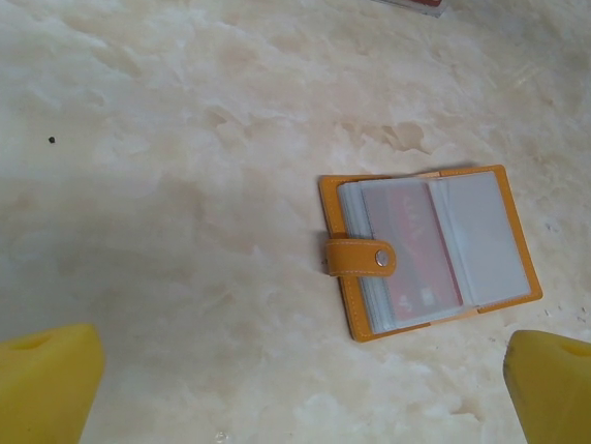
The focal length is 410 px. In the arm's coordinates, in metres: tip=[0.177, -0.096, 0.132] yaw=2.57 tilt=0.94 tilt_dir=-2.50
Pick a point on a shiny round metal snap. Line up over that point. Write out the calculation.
Shiny round metal snap: at (382, 258)
Spot straight below the gripper: (192, 359)
Error right in the image ≈ 0.099 m
Error up in the image ≈ 0.057 m
Image right, in the arm's axes = (cos(yaw), sin(yaw)) = (cos(2.57), sin(2.57)) = (-0.841, 0.541)
Image up, in the arm's axes = (-sin(yaw), cos(yaw)) = (-0.541, -0.841)
Move = error right · image right + error up · image up = 0.099 · (-0.841, 0.541) + 0.057 · (-0.541, -0.841) = (-0.114, 0.006) m
Goal = tip + move = (0.177, -0.096) + (-0.114, 0.006) = (0.063, -0.090) m
Length of the move = √((-0.114)² + 0.006²) = 0.114 m
Lined up already (within 0.02 m)? 0.114 ≥ 0.02, so no
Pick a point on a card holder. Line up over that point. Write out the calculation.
Card holder: at (350, 284)
Spot straight below the gripper: (192, 359)
Error right in the image ≈ 0.087 m
Error up in the image ≈ 0.044 m
Image right, in the arm's axes = (cos(yaw), sin(yaw)) = (cos(2.57), sin(2.57)) = (-0.841, 0.541)
Image up, in the arm's axes = (-sin(yaw), cos(yaw)) = (-0.541, -0.841)
Move = error right · image right + error up · image up = 0.087 · (-0.841, 0.541) + 0.044 · (-0.541, -0.841) = (-0.097, 0.010) m
Goal = tip + move = (0.177, -0.096) + (-0.097, 0.010) = (0.080, -0.086) m
Length of the move = √((-0.097)² + 0.010²) = 0.098 m
Lined up already (within 0.02 m)? 0.098 ≥ 0.02, so no
